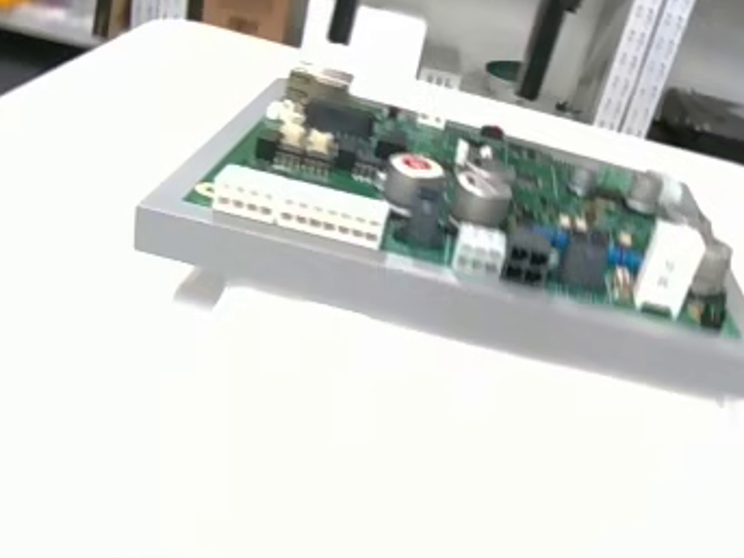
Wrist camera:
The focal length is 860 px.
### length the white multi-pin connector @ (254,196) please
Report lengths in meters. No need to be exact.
0.05 m.

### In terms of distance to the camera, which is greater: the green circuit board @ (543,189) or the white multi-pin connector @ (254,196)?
The green circuit board.

